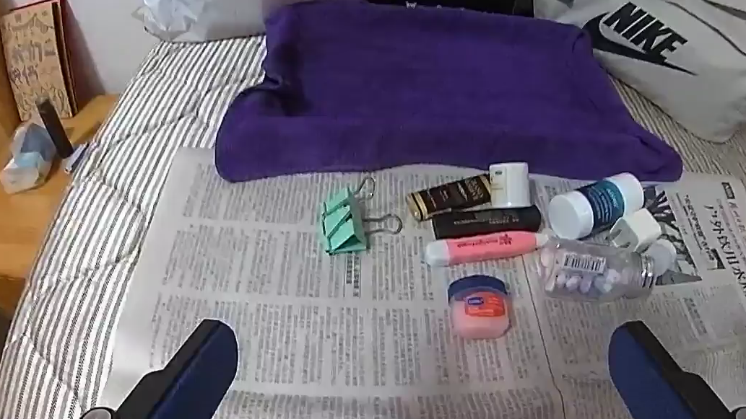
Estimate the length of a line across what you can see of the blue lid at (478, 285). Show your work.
True span ~ 3.5 cm
Opposite edges: (448, 288), (504, 283)
Span in pixels = sqrt((504 - 448)**2 + (288 - 283)**2) = 56 px
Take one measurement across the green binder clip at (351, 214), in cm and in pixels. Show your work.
True span ~ 4.2 cm
Opposite edges: (338, 190), (367, 243)
Span in pixels = sqrt((367 - 338)**2 + (243 - 190)**2) = 60 px
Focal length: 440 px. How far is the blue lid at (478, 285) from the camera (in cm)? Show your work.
Distance = focal length * true span / span in pixels = 440 * 3.5 / 56 = 27.5 cm
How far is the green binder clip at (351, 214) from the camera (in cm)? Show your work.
Distance = focal length * true span / span in pixels = 440 * 4.2 / 60 = 30.8 cm
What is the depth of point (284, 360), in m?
0.233
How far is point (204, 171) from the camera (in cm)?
31.5
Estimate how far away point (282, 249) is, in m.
0.284
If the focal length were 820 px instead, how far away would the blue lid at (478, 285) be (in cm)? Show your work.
Distance = focal length * true span / span in pixels = 820 * 3.5 / 56 = 51.2 cm
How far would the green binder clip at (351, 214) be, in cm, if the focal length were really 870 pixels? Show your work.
Distance = focal length * true span / span in pixels = 870 * 4.2 / 60 = 60.9 cm
